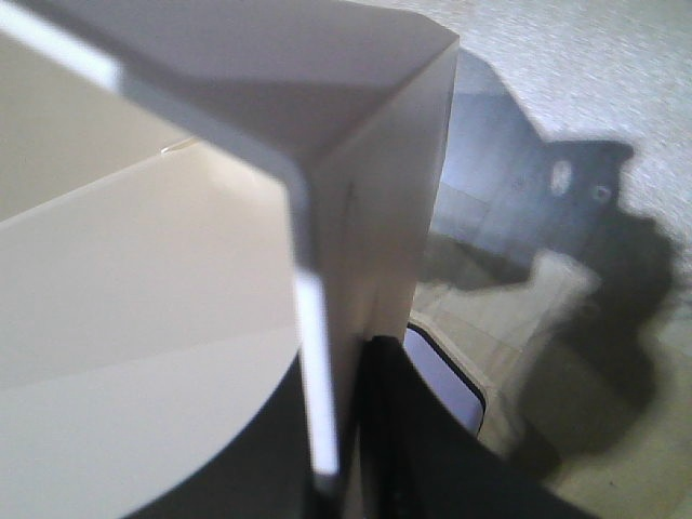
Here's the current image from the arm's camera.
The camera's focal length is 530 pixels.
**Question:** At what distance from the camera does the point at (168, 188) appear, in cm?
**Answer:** 45.6 centimeters.

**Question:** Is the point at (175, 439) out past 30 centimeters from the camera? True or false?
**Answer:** False.

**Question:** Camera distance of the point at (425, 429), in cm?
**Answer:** 7.8 centimeters.

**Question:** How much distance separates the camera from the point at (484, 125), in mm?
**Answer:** 689 millimeters.

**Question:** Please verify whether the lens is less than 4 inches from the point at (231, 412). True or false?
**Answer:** False.

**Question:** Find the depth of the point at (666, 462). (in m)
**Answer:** 0.676 meters.

